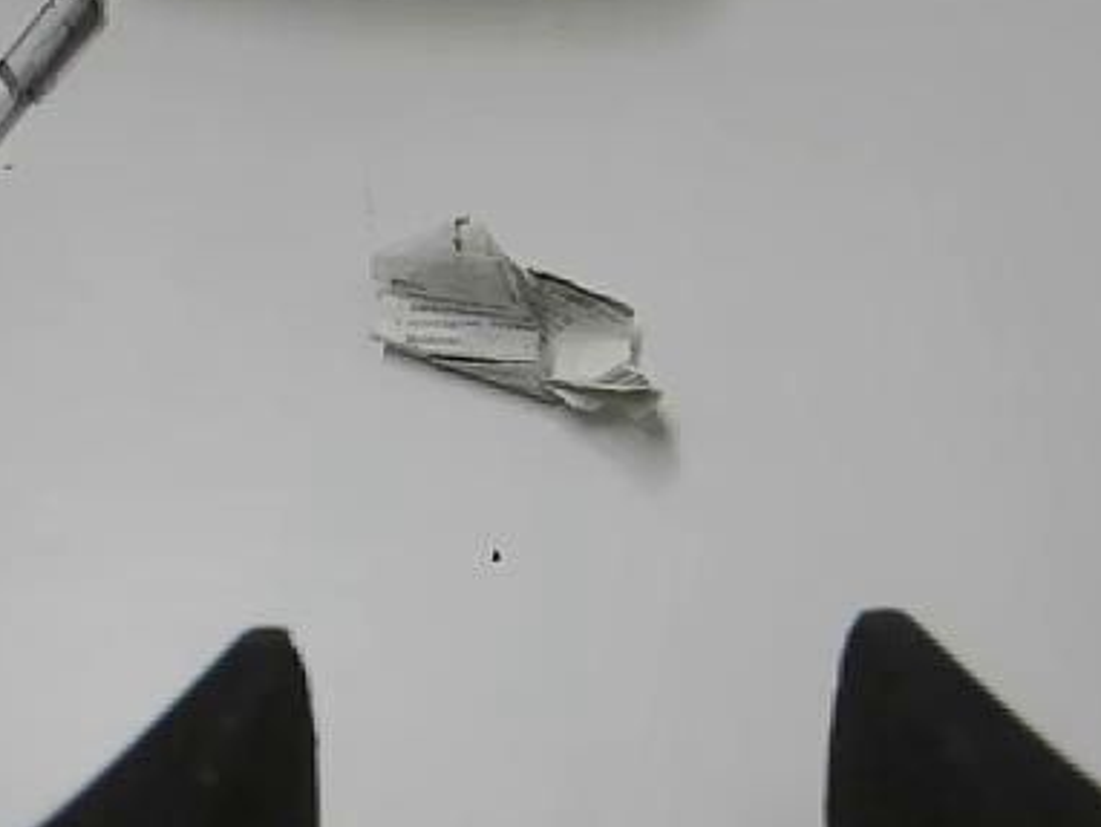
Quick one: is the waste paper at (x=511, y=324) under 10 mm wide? no
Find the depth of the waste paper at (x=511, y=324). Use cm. 38.6 cm
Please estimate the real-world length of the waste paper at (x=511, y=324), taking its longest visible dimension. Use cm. 7.9 cm
